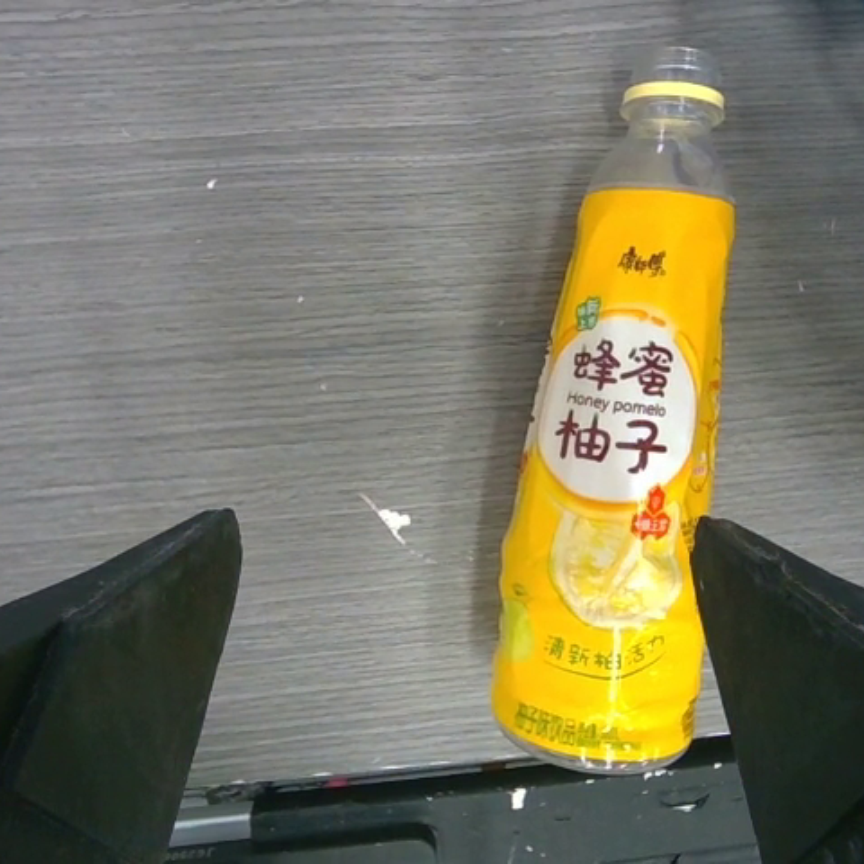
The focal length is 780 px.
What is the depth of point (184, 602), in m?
0.121
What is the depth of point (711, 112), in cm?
23.2
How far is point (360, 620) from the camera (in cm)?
28.5
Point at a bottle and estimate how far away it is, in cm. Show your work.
Pixel: (602, 639)
Endpoints: (590, 770), (644, 61)
Size in pixels = sqrt((644 - 590)^2 + (770 - 61)^2) = 711 px
True size ≈ 21.5 cm
Distance = focal length * true size / size in pixels = 780 * 21.5 / 711 = 23.6 cm
